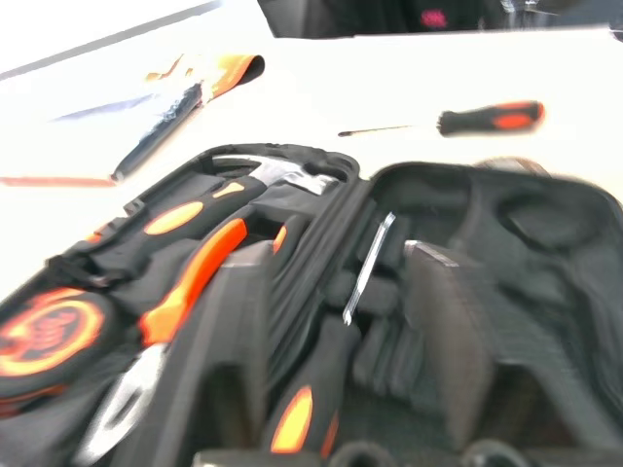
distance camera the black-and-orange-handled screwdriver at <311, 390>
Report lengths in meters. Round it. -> 0.14 m
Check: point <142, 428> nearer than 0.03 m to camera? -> no
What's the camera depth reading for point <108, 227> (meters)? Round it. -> 0.24 m
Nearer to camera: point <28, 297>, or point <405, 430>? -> point <405, 430>
